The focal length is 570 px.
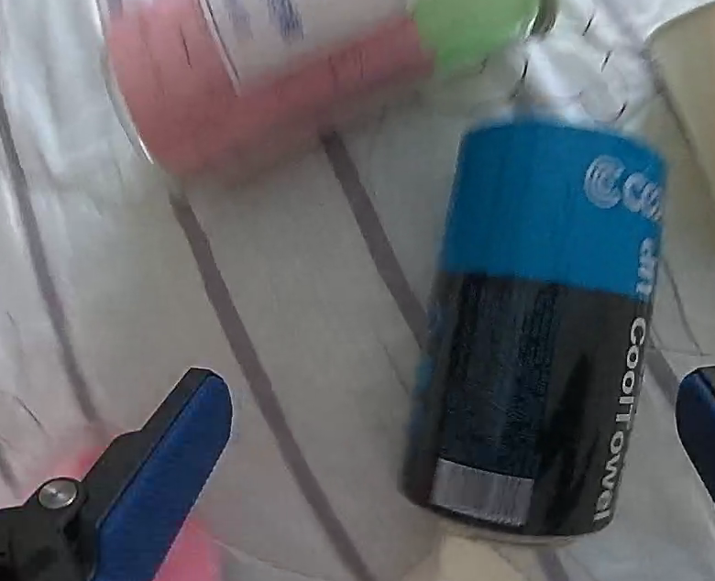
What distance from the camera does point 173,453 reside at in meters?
0.097

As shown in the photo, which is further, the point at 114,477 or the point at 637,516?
the point at 637,516

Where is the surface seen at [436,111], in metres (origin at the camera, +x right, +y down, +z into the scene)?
(0.027, -0.063, 0.190)

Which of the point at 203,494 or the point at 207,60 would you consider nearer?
the point at 207,60

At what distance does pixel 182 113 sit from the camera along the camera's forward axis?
0.146 metres

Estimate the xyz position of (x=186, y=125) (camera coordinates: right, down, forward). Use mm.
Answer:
(-49, -44, 149)

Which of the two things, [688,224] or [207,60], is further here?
[688,224]

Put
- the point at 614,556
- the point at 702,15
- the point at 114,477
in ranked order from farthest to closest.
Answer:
the point at 614,556
the point at 702,15
the point at 114,477

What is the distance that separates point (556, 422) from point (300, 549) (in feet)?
0.359

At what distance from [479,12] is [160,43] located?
0.092 meters

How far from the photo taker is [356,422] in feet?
0.612

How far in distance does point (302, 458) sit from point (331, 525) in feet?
0.085

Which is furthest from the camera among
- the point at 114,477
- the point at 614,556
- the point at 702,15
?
the point at 614,556

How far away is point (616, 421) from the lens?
13.0cm

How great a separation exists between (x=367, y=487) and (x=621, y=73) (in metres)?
0.176

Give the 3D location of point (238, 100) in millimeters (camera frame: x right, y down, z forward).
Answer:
(-34, -51, 147)

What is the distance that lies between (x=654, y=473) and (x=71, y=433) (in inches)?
8.49

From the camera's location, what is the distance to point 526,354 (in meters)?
0.128

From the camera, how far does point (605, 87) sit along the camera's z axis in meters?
0.183

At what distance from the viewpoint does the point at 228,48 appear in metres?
0.138

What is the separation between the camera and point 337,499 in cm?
18.6

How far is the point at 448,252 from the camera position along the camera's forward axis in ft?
0.483
